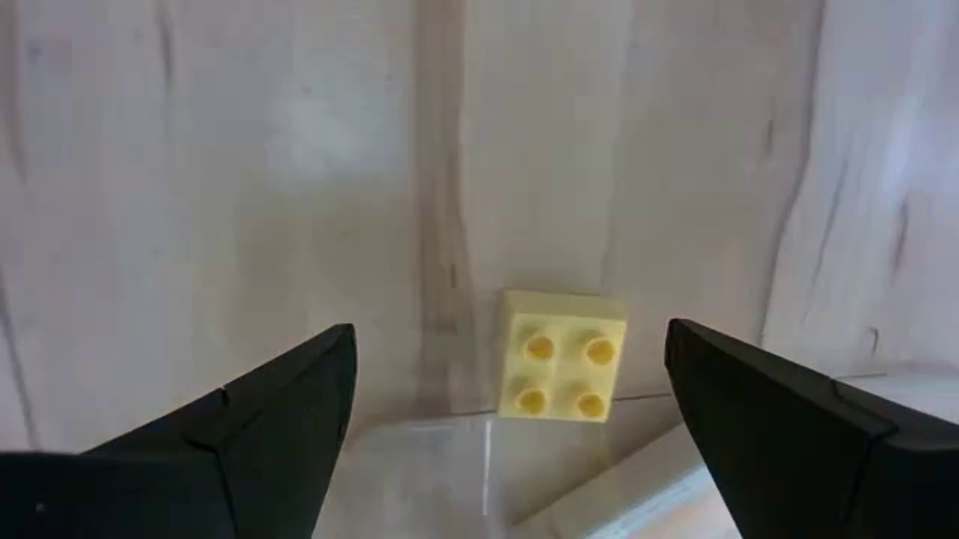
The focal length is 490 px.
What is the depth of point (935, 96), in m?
0.149
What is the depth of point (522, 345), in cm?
14.4
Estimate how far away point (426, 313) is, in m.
0.159
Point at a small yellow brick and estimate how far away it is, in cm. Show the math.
Position in the image: (564, 328)
Endpoints: (557, 418), (565, 296)
Apparent size = sqrt((565 - 557)**2 + (418 - 296)**2) = 122 px
Physical size ~ 3.8 cm
Distance = focal length * physical size / apparent size = 490 * 3.8 / 122 = 15.3 cm
